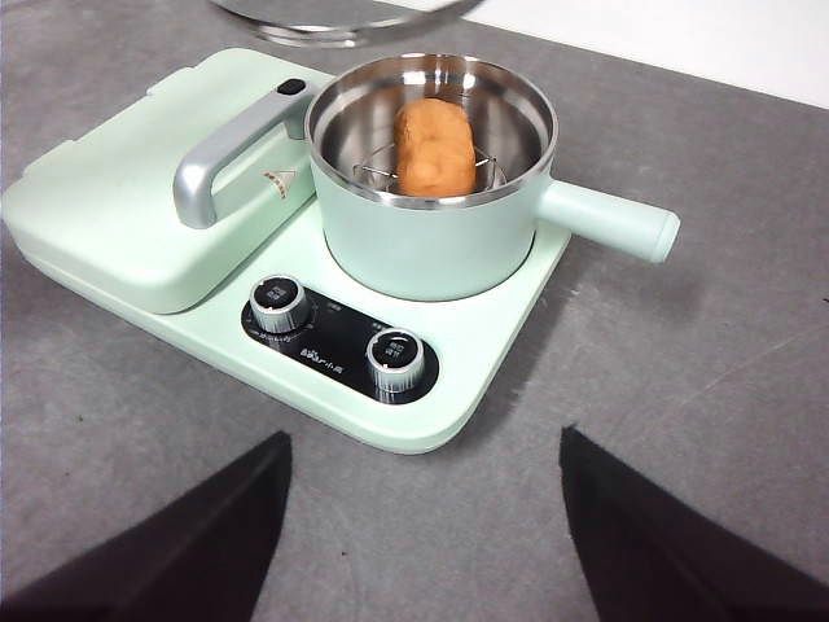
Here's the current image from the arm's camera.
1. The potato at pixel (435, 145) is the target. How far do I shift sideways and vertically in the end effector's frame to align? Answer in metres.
right: 0.006 metres, up: 0.036 metres
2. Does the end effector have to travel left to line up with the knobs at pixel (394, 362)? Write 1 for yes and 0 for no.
1
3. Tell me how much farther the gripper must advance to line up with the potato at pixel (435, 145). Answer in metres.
0.263 metres
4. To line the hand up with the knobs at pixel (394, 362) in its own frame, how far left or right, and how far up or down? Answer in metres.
left: 0.018 metres, down: 0.076 metres
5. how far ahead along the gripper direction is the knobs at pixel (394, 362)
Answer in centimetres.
19.5 centimetres
